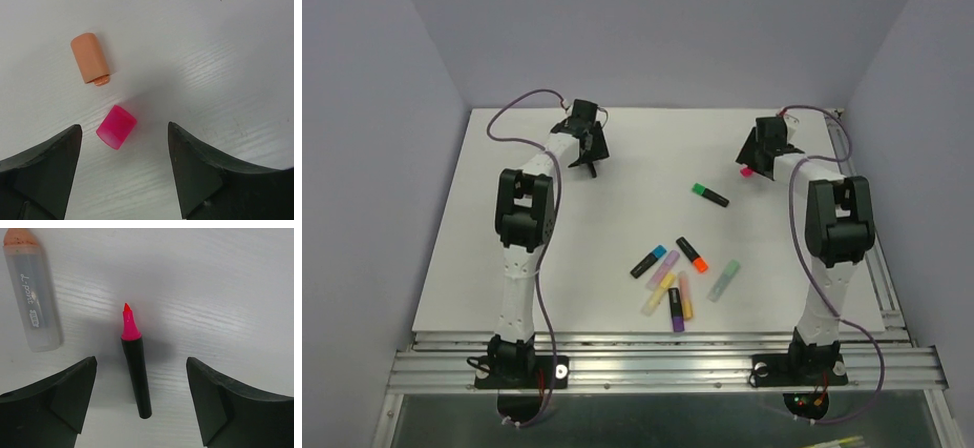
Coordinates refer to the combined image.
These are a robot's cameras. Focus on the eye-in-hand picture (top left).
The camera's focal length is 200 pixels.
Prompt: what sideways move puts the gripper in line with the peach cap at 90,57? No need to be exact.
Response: 29 millimeters to the left

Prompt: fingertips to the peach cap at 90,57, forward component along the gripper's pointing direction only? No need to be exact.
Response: around 55 millimeters

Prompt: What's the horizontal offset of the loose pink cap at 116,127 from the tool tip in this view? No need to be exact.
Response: 8 millimeters to the left

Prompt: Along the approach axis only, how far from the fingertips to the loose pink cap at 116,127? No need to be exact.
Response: around 14 millimeters

